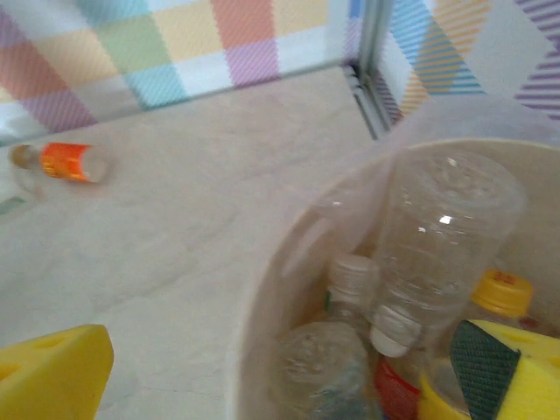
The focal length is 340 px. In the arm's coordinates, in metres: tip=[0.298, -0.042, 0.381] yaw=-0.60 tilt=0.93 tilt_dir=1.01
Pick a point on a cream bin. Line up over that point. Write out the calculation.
Cream bin: at (284, 289)
Spot straight below the gripper: (292, 366)
Gap right in the image ≈ -0.002 m
Gap up in the image ≈ 0.044 m
Image right, in the arm's axes = (cos(yaw), sin(yaw)) = (cos(-0.60), sin(-0.60)) = (0.825, -0.565)
Image up, in the arm's axes = (-sin(yaw), cos(yaw)) = (0.565, 0.825)
Move = gap right × image right + gap up × image up = -0.002 × (0.825, -0.565) + 0.044 × (0.565, 0.825) = (0.023, 0.037) m
Target = tip + move = (0.298, -0.042) + (0.023, 0.037) = (0.321, -0.005) m
Length of the move = √(0.023² + 0.037²) = 0.044 m
Lined up already (within 0.02 m)? 0.044 ≥ 0.02, so no
